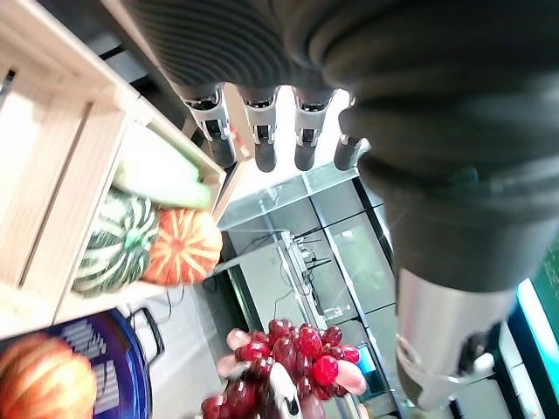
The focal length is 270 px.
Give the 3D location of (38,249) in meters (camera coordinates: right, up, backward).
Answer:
(-0.368, -0.034, -0.409)

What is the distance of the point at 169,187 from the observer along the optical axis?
575 mm

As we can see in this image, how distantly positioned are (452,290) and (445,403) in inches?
2.09

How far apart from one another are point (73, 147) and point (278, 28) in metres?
0.49

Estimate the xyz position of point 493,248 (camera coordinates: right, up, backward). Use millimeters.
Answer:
(45, -5, -59)

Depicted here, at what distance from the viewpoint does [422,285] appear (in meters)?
0.07

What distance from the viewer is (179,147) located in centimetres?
56.2

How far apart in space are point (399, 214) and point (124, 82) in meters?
0.48

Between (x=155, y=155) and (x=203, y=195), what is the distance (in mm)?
188

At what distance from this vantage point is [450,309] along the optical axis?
73mm

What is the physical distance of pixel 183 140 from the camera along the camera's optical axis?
550 millimetres

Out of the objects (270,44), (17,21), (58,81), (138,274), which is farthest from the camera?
(138,274)

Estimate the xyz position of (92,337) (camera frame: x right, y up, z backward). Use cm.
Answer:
(-42.8, -24.7, -60.9)

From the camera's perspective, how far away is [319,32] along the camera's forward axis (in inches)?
2.14

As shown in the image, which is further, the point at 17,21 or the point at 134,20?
the point at 17,21

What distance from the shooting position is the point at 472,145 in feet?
0.16

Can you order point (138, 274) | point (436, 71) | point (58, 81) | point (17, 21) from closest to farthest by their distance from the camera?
point (436, 71) → point (17, 21) → point (58, 81) → point (138, 274)

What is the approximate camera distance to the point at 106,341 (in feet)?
2.04

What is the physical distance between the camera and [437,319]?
7.6 centimetres

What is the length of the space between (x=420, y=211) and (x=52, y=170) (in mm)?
535

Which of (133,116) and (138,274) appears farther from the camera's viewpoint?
(138,274)
